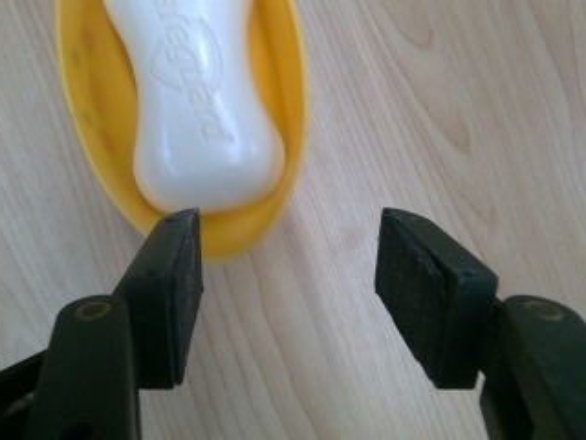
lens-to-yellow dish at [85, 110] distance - 12.6 cm
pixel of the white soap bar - [206, 101]
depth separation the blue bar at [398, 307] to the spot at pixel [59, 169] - not visible
